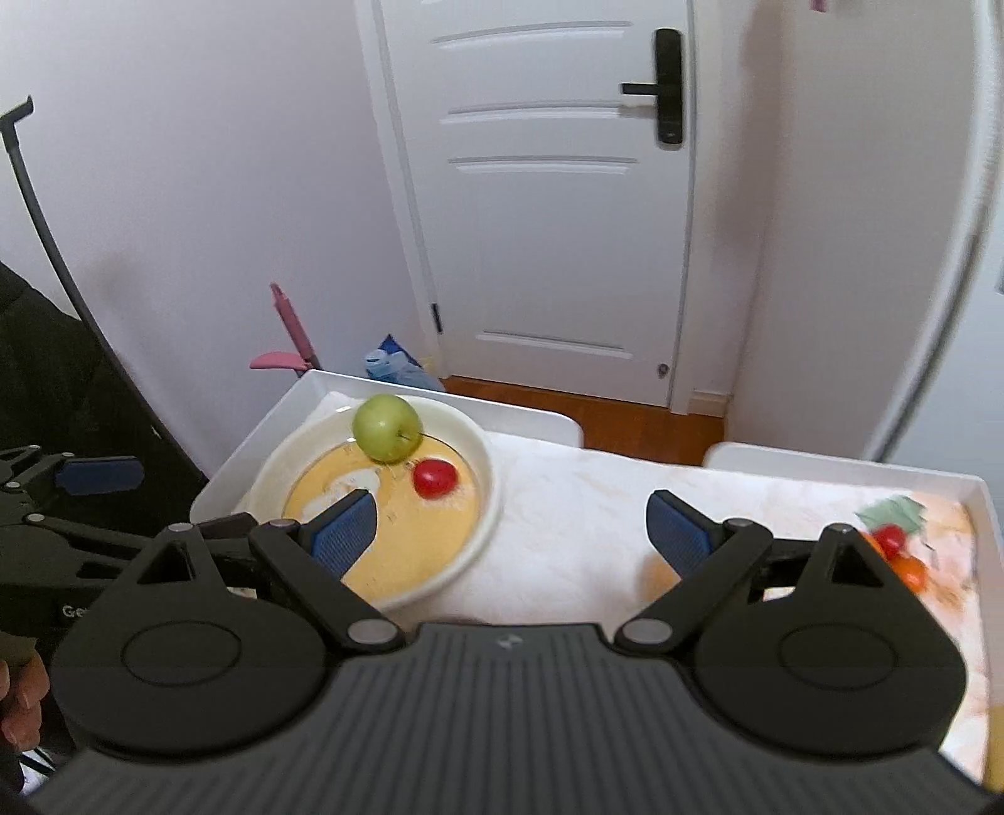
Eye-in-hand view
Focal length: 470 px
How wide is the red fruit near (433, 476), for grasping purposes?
3.5 centimetres

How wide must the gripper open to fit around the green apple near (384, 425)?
5.4 centimetres

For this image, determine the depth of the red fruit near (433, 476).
34.8 centimetres

